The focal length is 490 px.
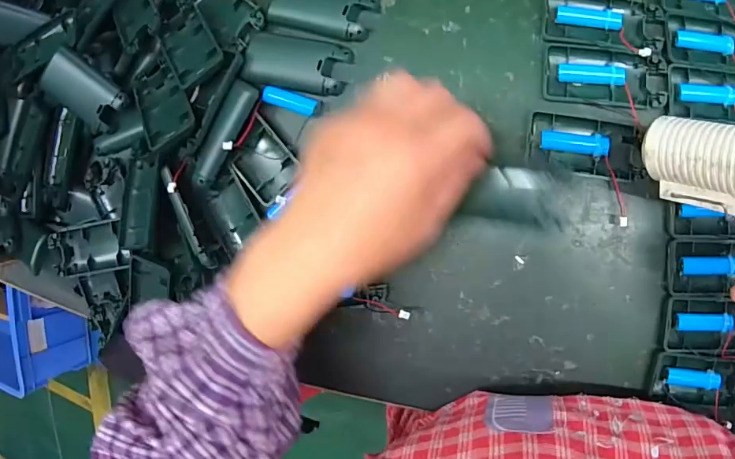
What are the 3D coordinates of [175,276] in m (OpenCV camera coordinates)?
(-0.171, 0.037, 0.404)

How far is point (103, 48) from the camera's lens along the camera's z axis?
397 millimetres

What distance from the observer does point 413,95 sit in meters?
0.251

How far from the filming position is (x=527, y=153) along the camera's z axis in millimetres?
343

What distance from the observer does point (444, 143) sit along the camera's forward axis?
9.55 inches

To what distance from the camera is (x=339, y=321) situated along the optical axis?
15.73 inches

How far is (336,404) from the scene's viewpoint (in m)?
1.143

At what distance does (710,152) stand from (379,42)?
262mm

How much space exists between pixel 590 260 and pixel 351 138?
21.3cm

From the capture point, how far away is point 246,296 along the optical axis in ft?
0.831

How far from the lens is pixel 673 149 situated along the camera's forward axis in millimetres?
223

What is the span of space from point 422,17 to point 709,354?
36.0 centimetres

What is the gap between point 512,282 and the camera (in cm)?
35.8

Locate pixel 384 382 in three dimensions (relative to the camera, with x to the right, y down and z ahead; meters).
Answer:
(0.011, 0.126, 0.390)

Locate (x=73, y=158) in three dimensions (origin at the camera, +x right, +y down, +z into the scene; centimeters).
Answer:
(-28.9, -7.1, 40.2)
